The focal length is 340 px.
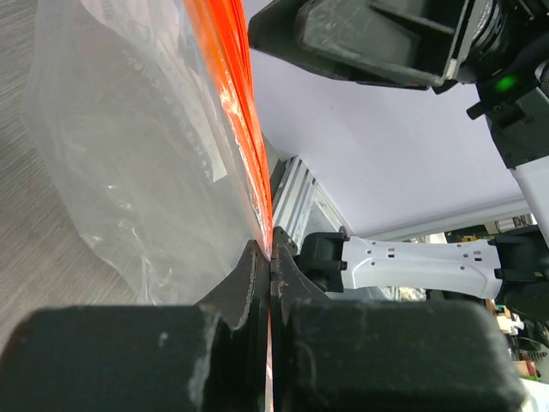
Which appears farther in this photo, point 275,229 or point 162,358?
point 275,229

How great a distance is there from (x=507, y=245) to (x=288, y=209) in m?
0.380

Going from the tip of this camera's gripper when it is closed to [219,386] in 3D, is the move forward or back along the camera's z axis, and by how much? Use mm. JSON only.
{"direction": "back", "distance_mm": 102}

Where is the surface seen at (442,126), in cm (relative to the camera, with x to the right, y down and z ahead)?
(31.6, -15.4, 63.4)

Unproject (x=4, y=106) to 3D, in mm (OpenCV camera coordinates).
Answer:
(-268, -101, 330)

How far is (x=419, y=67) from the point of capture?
0.162 m

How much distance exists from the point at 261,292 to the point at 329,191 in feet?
2.434

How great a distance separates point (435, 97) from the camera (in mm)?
598

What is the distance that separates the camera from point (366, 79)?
0.642ft

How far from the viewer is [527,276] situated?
383 mm

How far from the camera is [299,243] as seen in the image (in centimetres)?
67.7

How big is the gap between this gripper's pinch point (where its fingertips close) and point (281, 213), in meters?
0.513

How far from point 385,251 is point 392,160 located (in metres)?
0.320

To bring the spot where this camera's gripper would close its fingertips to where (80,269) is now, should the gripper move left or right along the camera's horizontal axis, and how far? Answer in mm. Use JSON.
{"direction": "left", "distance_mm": 198}

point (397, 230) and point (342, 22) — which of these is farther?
point (397, 230)

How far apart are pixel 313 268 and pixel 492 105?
0.989 feet

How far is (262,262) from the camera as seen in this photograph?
0.119 meters

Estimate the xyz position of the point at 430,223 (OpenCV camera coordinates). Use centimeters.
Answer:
(36.9, 3.7, 79.9)

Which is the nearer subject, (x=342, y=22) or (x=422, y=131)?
(x=342, y=22)

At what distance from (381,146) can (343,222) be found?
9.45 inches

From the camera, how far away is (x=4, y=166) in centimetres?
31.6

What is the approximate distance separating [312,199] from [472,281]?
41.4 centimetres

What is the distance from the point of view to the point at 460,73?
24.0 centimetres

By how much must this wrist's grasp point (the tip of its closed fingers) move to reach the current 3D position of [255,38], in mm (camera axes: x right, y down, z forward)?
(-6, -94, 1)

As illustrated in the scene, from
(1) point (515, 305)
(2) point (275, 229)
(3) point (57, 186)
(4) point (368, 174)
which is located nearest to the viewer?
(3) point (57, 186)

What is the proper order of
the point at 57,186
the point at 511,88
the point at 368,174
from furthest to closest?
the point at 368,174 → the point at 57,186 → the point at 511,88

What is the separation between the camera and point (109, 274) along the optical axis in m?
0.366
